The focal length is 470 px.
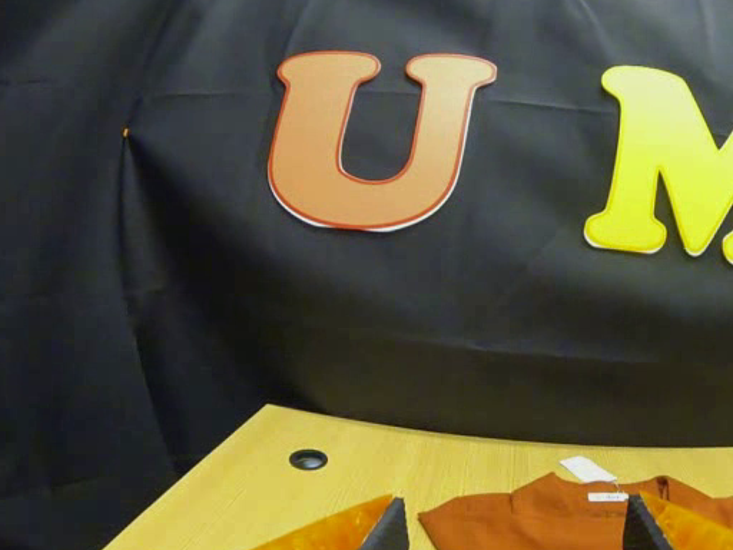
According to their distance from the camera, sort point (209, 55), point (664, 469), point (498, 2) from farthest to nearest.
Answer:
point (209, 55)
point (498, 2)
point (664, 469)

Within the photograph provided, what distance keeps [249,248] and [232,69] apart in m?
0.337

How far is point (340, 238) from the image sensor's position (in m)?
0.642

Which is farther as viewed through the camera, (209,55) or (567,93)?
(209,55)

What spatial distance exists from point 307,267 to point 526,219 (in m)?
0.314

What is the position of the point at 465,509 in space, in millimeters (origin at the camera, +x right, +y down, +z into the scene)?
(94, 302, 452)

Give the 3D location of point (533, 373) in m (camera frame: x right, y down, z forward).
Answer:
(0.228, 0.156, 0.590)

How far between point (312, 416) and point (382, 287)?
0.934 feet

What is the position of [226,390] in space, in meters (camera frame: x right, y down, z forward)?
(-0.261, 0.218, 0.773)

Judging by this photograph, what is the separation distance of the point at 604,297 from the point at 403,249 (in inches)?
11.16

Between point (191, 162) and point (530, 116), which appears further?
point (191, 162)

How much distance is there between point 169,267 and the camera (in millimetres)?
729

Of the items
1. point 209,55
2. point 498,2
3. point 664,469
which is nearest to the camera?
point 664,469

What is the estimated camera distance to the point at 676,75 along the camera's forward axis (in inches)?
19.39

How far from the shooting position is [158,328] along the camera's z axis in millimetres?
741

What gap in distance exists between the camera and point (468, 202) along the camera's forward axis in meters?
0.595

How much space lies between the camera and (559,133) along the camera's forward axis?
21.84 inches

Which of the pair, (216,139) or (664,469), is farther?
(216,139)

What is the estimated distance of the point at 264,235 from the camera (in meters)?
0.668

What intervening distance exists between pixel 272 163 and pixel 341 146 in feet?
0.355

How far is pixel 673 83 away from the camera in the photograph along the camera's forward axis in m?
0.494

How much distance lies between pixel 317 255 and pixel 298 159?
16.0cm

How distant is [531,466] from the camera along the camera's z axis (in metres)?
0.558
